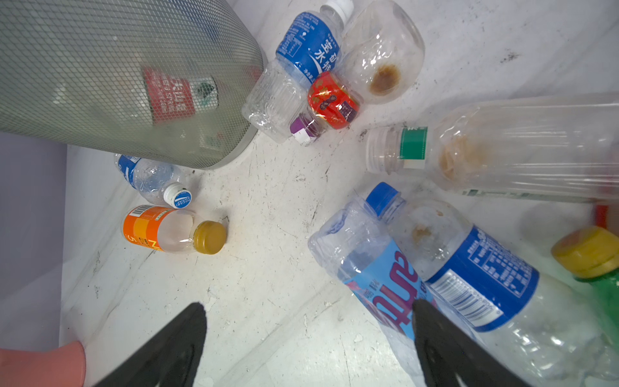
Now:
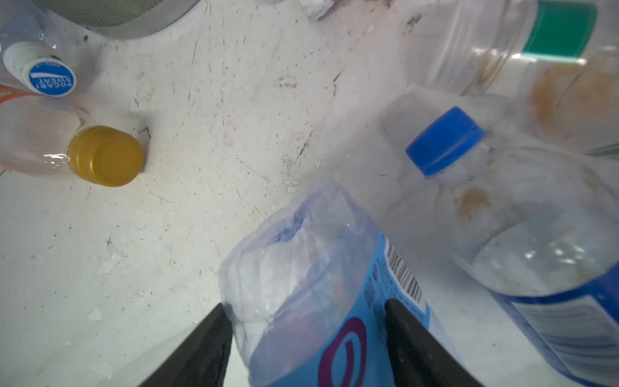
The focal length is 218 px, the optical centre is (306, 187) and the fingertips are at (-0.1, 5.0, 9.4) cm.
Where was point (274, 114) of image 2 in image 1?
[295, 197]
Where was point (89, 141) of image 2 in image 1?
[203, 230]
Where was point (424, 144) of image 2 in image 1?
[370, 202]
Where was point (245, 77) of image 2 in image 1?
[277, 179]
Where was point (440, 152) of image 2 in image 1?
[376, 207]
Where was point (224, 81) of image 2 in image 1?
[266, 183]
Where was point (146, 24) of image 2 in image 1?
[225, 160]
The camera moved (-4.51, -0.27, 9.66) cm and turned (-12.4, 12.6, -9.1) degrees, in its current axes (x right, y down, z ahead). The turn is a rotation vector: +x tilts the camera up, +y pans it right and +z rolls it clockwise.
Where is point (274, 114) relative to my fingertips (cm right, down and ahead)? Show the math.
Same point in image 1: (295, 197)
Lens distortion: small, but non-square pixels can throw off triangulation
Estimated depth ~ 15.8 cm
Right of the camera ~ -2.3 cm
Down from the camera ~ -5.0 cm
Offset = (right, down, depth) - fingertips = (-2.3, -5.0, 15.8) - (-0.1, 5.0, 9.4) = (-2.2, -10.0, 6.4) cm
Between the fingers? no
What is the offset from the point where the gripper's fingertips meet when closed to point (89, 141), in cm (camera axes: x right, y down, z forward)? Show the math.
Same point in image 1: (203, 230)
Lens distortion: small
Corrected for the turn = (203, 230) rotated by (12.4, -12.6, 9.1) degrees = (136, 162)
Parallax in x = 136 - 89 = 47 px
Pixels from centre = 136 - 306 = -170 px
Depth = (focal length * move right - pixels from centre * move ahead) / parallax = (218 * (-4.51) - (-170) * 9.66) / 47 = (-983.18 - (-1642.2)) / 47 = 659.02 / 47 = 14.0 cm
Right of the camera ~ -13.9 cm
Down from the camera ~ -2.7 cm
Offset = (right, down, depth) - fingertips = (-13.9, -2.7, 14.0) - (-0.1, 5.0, 9.4) = (-13.8, -7.7, 4.6) cm
Between the fingers? no
